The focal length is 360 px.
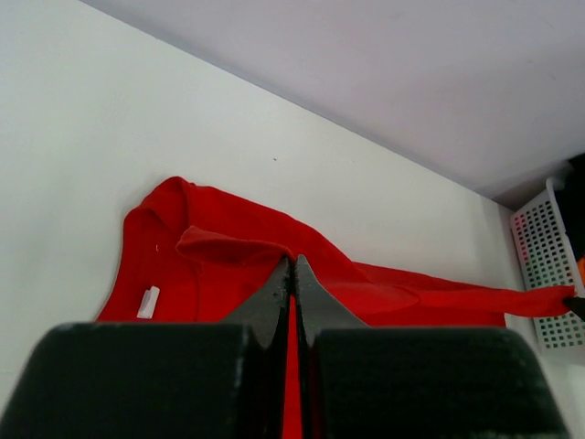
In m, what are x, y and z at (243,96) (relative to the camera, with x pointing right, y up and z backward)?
(-0.069, 0.167, -0.473)

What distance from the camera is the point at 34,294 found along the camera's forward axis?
280 mm

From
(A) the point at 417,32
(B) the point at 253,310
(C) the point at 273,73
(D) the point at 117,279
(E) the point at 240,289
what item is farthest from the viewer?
(C) the point at 273,73

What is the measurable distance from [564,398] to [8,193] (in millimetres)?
812

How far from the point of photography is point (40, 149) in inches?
12.70

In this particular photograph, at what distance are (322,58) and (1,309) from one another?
0.42 m

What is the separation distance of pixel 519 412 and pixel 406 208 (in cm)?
55.7

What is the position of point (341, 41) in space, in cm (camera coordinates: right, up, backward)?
(5.6, 22.2, -43.7)

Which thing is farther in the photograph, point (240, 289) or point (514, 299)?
point (514, 299)

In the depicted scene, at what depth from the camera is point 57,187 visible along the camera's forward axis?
31.7 centimetres

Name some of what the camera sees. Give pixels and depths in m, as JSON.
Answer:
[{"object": "white perforated basket", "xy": [548, 265], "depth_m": 0.608}]

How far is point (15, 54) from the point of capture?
0.34 m

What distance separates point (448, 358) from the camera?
0.03 meters

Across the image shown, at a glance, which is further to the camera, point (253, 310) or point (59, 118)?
point (59, 118)

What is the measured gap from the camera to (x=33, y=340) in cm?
27.0

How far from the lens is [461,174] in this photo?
66.1 centimetres

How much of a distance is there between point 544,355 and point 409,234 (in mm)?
329

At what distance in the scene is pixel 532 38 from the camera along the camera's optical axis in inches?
16.49
